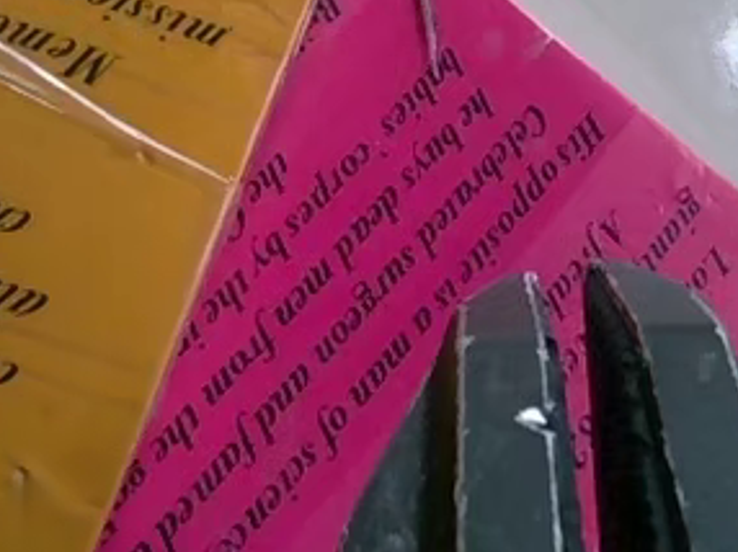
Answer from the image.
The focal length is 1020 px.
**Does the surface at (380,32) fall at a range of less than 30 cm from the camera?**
Yes.

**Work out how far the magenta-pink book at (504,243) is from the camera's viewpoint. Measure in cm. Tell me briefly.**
Estimated at 12.9 cm.

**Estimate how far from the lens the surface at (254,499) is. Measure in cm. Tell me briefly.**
Estimated at 11.6 cm.

